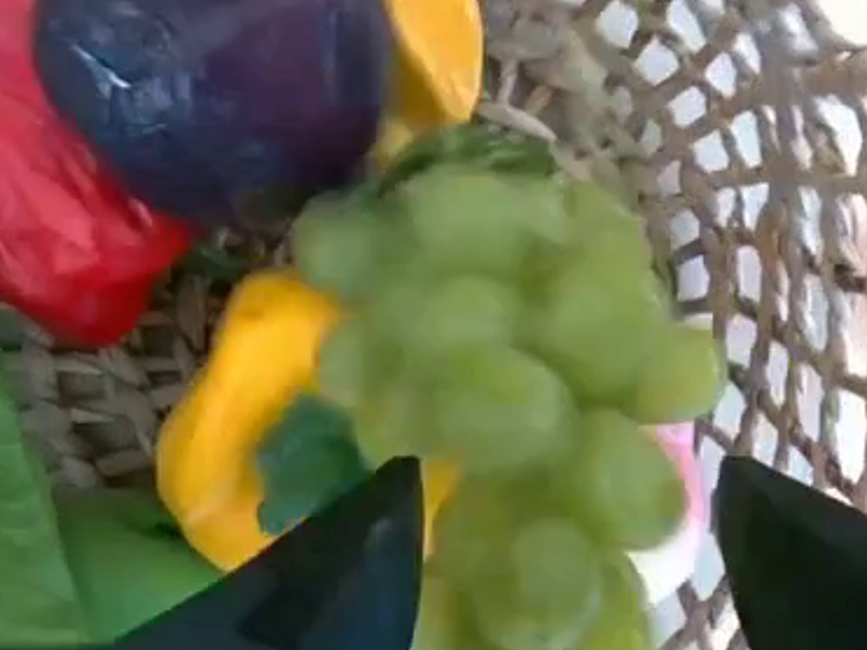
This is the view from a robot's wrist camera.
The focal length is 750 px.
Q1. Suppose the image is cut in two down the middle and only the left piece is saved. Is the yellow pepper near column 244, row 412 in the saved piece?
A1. yes

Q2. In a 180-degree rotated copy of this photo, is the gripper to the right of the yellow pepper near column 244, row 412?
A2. no

